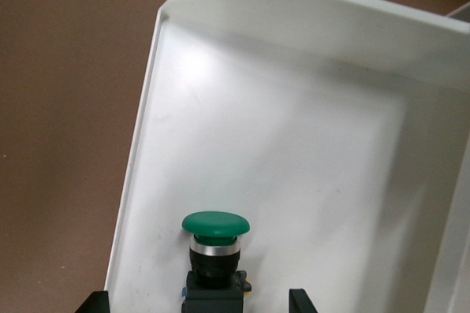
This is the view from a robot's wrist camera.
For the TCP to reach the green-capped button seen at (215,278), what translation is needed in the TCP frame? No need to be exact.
right by 9 mm; up by 8 mm; forward by 5 mm
